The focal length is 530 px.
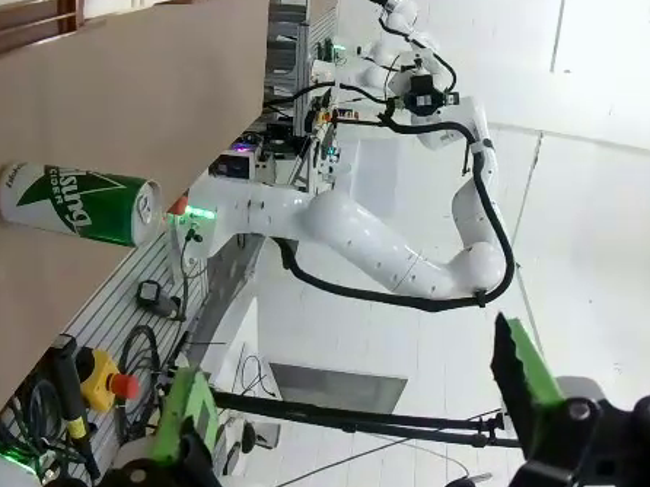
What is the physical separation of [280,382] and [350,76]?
1.98 m

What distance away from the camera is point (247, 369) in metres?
1.50

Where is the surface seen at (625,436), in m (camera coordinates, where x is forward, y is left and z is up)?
(0.089, -0.060, -0.039)

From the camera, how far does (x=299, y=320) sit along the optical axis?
423.9 centimetres

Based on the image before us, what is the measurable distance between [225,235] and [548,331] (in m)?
3.56

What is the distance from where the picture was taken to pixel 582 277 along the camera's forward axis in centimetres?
451.7

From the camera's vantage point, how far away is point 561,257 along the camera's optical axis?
15.696ft

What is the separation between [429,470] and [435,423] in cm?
215.8

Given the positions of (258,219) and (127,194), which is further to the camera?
(258,219)

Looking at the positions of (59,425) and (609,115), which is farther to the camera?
(609,115)

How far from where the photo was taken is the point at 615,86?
3.80m

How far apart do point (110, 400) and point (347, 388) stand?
0.65m

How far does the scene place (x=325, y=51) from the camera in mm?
2813

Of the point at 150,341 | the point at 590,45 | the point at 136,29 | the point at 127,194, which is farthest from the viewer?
the point at 590,45

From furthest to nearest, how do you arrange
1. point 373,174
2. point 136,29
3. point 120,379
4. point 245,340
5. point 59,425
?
point 373,174, point 245,340, point 120,379, point 59,425, point 136,29

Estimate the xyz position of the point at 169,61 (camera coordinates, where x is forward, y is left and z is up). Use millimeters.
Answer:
(653, 206, 240)

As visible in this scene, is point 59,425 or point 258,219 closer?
point 59,425

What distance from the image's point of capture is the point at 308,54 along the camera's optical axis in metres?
2.52

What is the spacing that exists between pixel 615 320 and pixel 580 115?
1.77 m

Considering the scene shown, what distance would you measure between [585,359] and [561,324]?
0.41 metres

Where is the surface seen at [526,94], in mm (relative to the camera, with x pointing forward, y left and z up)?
(4070, -1691, 1230)

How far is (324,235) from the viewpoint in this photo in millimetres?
1051

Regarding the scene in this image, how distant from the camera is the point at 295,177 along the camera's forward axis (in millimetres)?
3121
